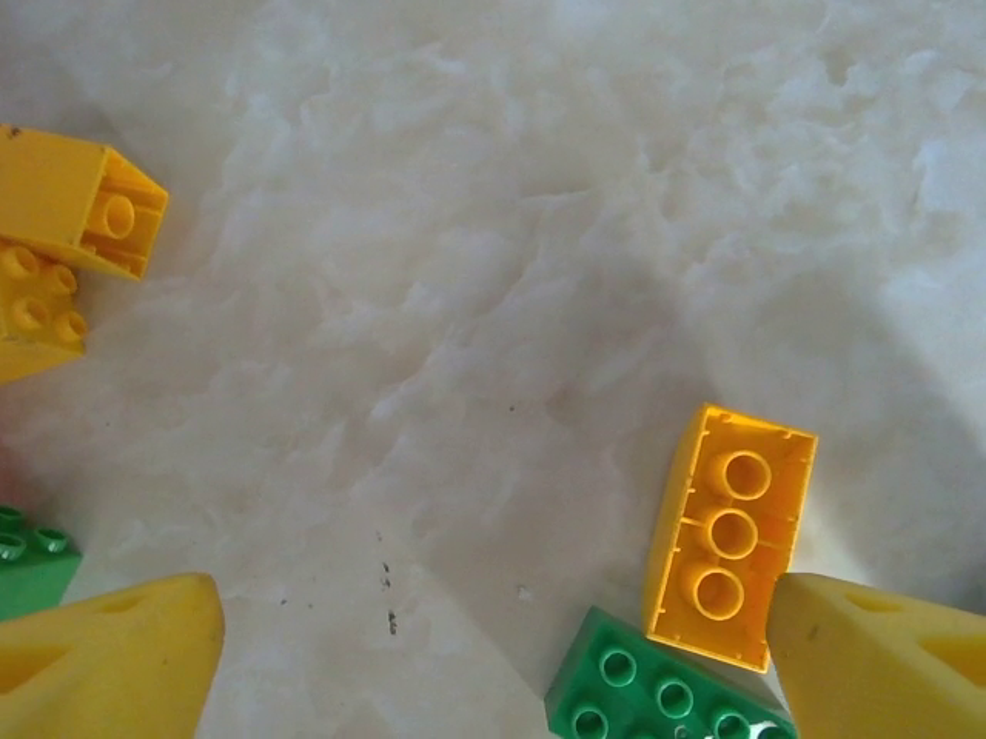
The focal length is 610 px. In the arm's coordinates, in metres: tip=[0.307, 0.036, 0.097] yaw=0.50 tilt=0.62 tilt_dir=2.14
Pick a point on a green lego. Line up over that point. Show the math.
Green lego: pixel (663, 701)
Going straight down, the gripper lands at: (511, 544)
Gap right in the picture ~ 0.039 m
Gap up in the picture ~ -0.037 m
Picture right, in the arm's axes = (cos(yaw), sin(yaw)) = (cos(0.50), sin(0.50)) = (0.878, 0.479)
Picture up, in the arm's axes = (-sin(yaw), cos(yaw)) = (-0.479, 0.878)
Move = gap right * picture right + gap up * picture up = 0.039 * (0.878, 0.479) + (-0.037) * (-0.479, 0.878) = (0.052, -0.014) m
Target = tip + move = (0.307, 0.036) + (0.052, -0.014) = (0.359, 0.022) m
Distance to move = sqrt(0.052**2 + (-0.014)**2) = 0.054 m
Lined up already (within 0.02 m)? 0.054 >= 0.02, so no
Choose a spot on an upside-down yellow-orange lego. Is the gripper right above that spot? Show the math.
Upside-down yellow-orange lego: pixel (729, 535)
Going straight down, the gripper lands at: (511, 544)
Gap right in the picture ~ 0.059 m
Gap up in the picture ~ 0.004 m
Picture right, in the arm's axes = (cos(yaw), sin(yaw)) = (cos(0.50), sin(0.50)) = (0.878, 0.479)
Picture up, in the arm's axes = (-sin(yaw), cos(yaw)) = (-0.479, 0.878)
Move = gap right * picture right + gap up * picture up = 0.059 * (0.878, 0.479) + 0.004 * (-0.479, 0.878) = (0.050, 0.032) m
Target = tip + move = (0.307, 0.036) + (0.050, 0.032) = (0.357, 0.068) m
Distance to move = sqrt(0.050**2 + 0.032**2) = 0.059 m
Lined up (within 0.02 m)? 0.059 >= 0.02, so no
